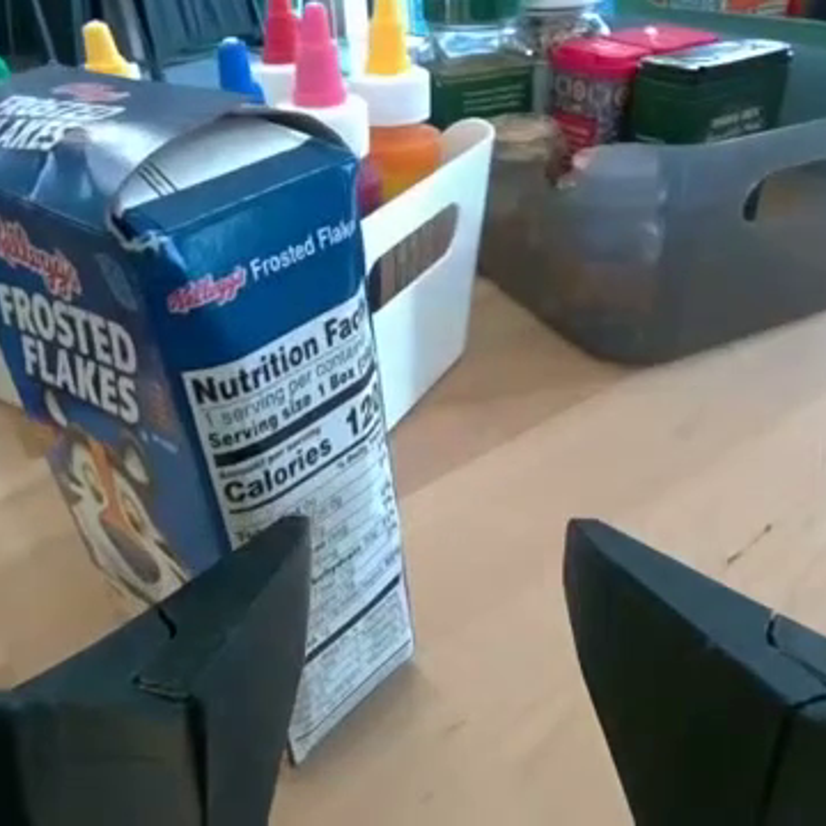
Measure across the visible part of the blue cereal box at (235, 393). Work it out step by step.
True size ≈ 12.9 cm
Edge pixels: (102, 76), (363, 695)
Size in the image = √((363 - 102)² + (695 - 76)²) = 672 px
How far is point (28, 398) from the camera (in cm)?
14.4
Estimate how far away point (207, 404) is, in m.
0.10
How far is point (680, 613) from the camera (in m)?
0.07
